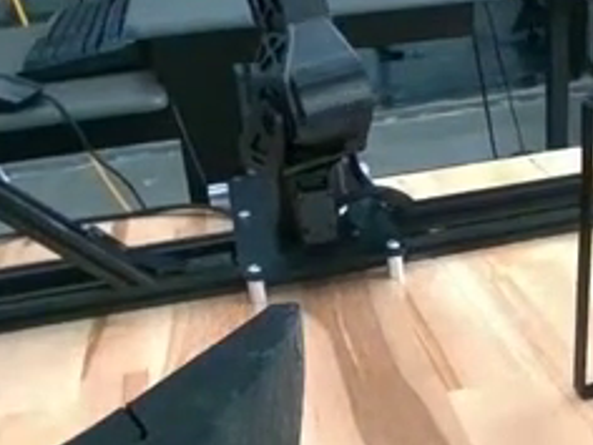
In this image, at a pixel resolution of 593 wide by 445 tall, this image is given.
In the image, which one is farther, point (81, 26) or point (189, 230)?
point (81, 26)

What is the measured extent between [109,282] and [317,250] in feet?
0.503

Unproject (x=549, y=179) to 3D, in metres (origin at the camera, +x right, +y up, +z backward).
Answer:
(0.226, 0.038, -0.703)

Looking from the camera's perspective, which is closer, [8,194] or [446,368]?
[446,368]

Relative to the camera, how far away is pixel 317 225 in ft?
2.044

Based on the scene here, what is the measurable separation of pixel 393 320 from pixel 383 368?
0.056 m

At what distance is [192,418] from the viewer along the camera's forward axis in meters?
0.074

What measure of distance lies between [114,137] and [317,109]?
1.416 ft

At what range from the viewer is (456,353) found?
19.90 inches

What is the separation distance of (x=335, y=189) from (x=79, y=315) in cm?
20.7

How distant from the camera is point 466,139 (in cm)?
295.3

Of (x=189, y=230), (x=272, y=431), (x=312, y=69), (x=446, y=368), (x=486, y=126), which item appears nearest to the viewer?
(x=272, y=431)

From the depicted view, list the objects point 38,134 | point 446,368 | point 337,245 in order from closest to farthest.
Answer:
point 446,368 → point 337,245 → point 38,134

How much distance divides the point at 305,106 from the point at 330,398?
0.201 meters

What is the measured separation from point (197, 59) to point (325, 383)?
0.535 m

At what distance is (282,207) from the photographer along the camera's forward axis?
635 millimetres

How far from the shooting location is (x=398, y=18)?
3.214 feet

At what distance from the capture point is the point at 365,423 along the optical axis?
458 mm

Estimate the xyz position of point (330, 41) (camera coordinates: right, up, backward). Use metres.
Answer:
(0.025, 0.127, -0.569)

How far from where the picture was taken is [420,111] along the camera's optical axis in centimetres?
332.1

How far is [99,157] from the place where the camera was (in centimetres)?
96.0

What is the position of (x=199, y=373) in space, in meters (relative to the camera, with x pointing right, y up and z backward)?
(-0.009, -0.015, -0.084)

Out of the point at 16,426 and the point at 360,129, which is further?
the point at 360,129
